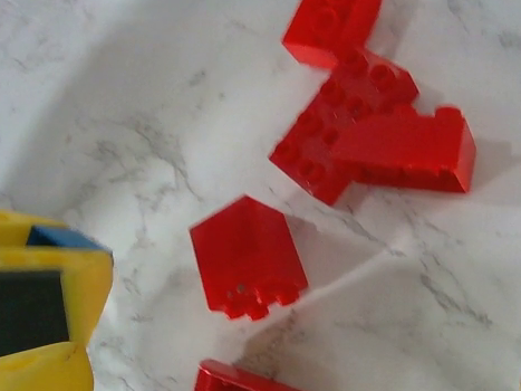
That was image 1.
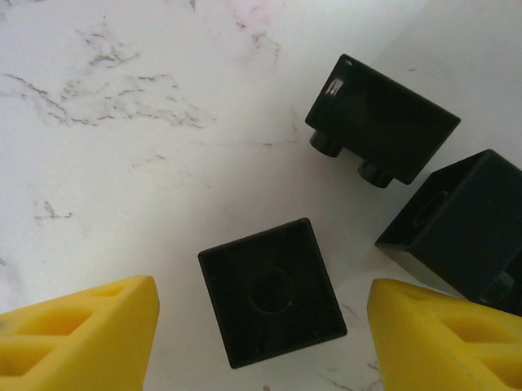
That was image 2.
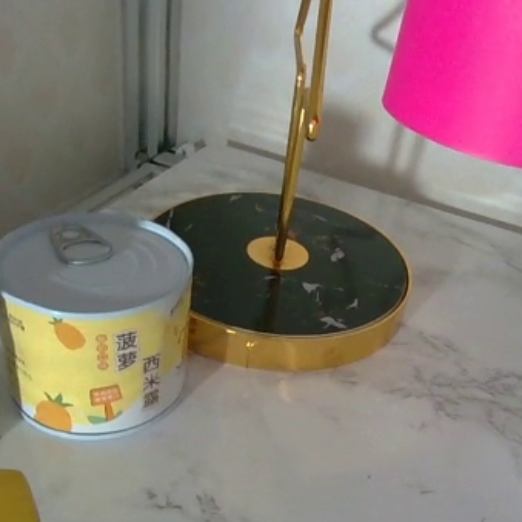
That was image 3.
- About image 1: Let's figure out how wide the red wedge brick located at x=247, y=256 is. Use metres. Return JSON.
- {"answer_m": 0.043}
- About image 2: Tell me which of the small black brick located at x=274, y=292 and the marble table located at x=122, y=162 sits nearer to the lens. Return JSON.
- {"answer": "small black brick"}
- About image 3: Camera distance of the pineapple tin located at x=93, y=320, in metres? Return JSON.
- {"answer_m": 0.211}
